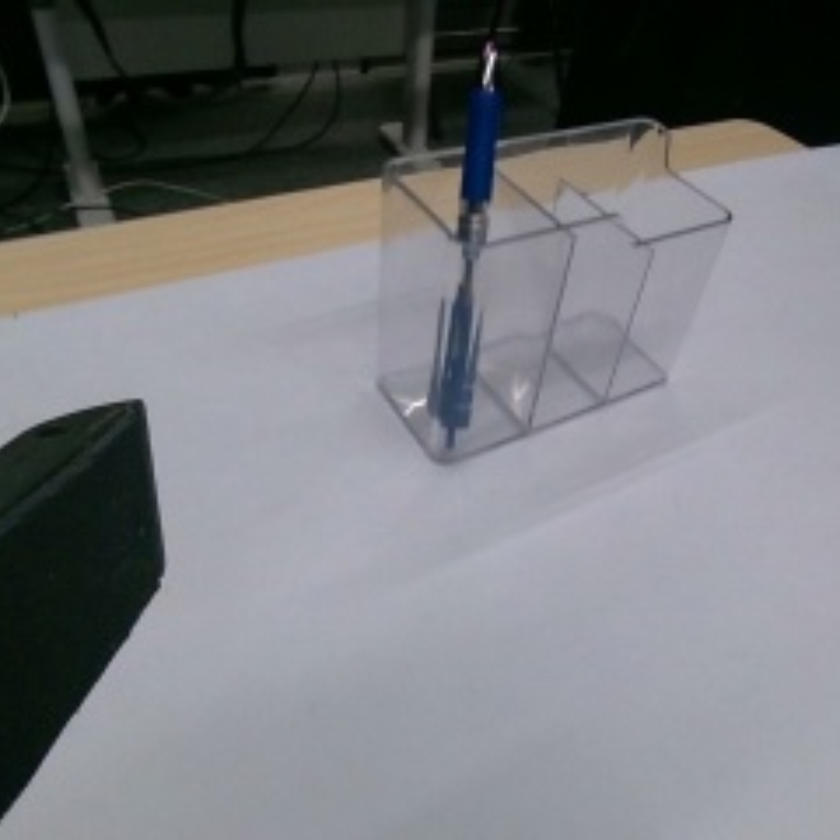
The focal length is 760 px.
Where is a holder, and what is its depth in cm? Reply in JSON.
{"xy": [540, 292], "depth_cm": 26.7}
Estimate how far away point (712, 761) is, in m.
0.231
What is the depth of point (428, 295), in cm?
27.0
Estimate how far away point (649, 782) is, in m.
0.224
